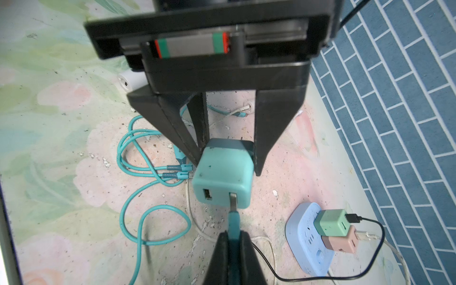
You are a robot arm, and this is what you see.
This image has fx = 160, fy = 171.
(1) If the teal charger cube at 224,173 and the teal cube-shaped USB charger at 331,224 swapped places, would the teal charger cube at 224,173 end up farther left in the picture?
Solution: no
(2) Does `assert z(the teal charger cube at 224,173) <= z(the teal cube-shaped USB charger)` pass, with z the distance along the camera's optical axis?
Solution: yes
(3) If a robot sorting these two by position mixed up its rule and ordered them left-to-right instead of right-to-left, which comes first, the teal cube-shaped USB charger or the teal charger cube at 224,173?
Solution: the teal charger cube
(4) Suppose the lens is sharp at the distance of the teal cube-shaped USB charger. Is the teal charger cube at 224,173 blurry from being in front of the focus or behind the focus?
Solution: in front of the focus
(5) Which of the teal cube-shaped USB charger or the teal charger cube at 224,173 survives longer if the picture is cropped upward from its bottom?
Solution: the teal charger cube
